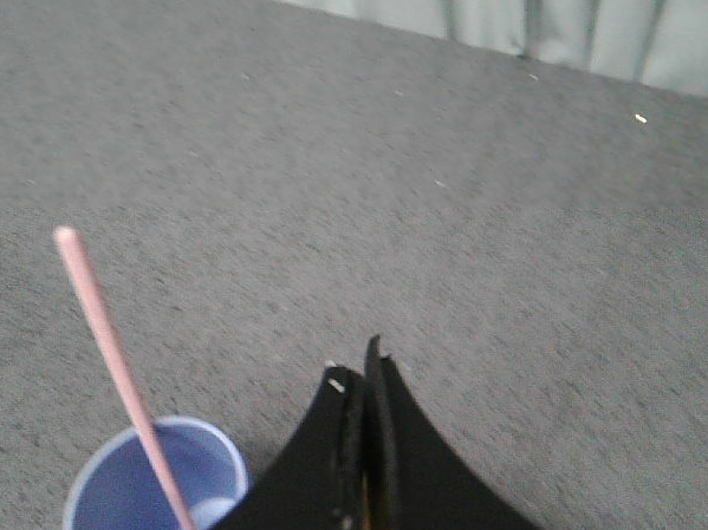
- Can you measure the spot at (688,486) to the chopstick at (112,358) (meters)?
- Best guess: 0.328 meters.
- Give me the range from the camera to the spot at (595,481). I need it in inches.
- The spot at (595,481) sits about 13.9 inches away.
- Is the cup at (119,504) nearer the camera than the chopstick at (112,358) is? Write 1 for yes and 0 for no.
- 0
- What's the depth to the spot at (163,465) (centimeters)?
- The spot at (163,465) sits about 27.7 centimeters away.
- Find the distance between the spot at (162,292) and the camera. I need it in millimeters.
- Looks like 452 millimeters.
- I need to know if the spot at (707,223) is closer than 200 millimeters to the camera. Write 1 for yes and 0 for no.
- 0
